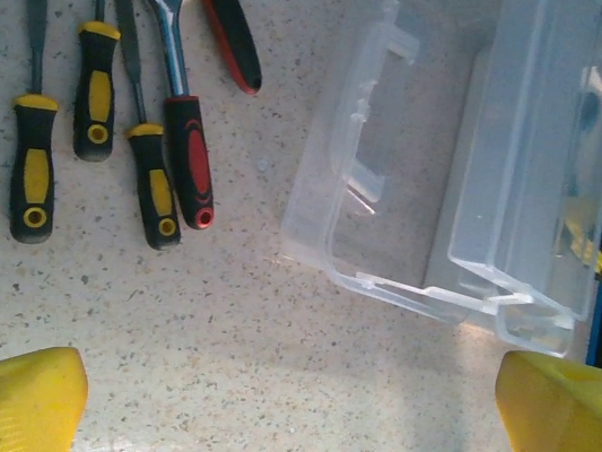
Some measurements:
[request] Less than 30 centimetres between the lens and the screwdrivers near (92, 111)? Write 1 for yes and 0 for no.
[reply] 1
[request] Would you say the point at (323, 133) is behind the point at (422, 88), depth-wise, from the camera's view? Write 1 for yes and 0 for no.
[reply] 0
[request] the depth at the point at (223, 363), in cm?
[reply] Around 25.4 centimetres.
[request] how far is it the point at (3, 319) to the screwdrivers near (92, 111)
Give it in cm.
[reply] Around 9.6 centimetres.
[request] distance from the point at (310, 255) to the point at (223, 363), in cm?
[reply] Around 8.7 centimetres.
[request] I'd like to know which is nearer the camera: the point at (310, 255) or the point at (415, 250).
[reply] The point at (310, 255).
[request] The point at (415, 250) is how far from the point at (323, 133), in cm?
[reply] Around 13.8 centimetres.
